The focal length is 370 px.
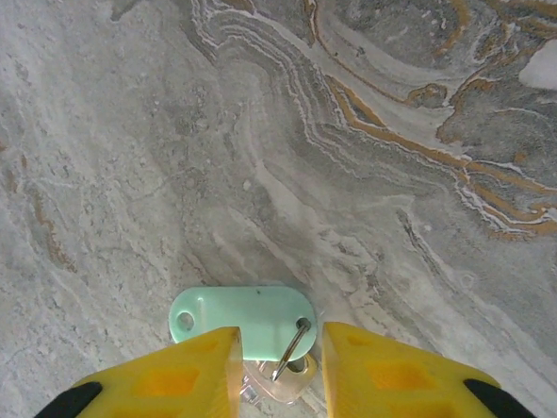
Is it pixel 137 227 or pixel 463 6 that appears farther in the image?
pixel 137 227

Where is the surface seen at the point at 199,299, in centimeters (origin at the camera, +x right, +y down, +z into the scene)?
(-2.5, 2.9, 11.7)

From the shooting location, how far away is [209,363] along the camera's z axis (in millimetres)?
72

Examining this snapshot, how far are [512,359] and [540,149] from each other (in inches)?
2.16

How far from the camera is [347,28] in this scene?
102mm

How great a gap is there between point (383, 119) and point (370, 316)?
2.19 inches

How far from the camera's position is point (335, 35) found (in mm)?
103

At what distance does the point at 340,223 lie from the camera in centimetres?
10.6

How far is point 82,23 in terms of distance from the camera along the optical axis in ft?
0.41

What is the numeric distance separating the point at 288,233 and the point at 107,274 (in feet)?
0.22

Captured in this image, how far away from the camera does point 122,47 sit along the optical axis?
0.399ft

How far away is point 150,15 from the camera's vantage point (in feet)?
0.39

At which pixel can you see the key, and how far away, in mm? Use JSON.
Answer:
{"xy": [244, 316], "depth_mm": 113}

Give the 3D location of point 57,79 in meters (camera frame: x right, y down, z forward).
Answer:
(-0.079, -0.046, 0.129)

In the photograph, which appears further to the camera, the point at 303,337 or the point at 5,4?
the point at 5,4

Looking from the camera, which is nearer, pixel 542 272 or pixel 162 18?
pixel 542 272

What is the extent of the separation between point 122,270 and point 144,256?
0.01 m

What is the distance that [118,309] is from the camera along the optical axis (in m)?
0.13
